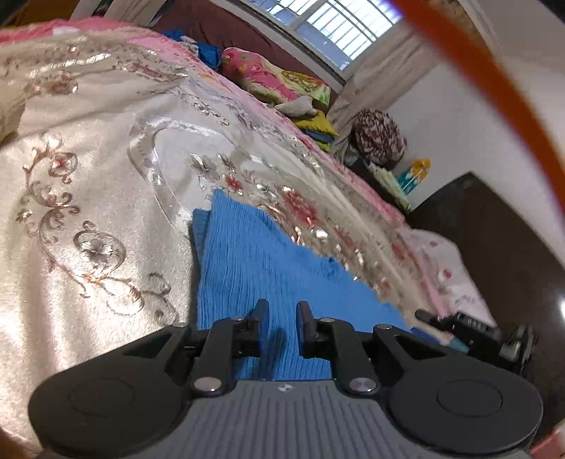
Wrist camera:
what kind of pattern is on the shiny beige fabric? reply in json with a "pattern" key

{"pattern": "floral with swirling vines"}

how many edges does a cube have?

a cube has 12 edges.

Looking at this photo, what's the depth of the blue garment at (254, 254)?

21.8 centimeters

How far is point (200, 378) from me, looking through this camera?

6.1 centimeters

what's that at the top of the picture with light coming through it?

it's a window with bars across it.

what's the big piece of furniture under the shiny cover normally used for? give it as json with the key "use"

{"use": "sleeping"}

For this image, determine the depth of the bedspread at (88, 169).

17.4 centimeters

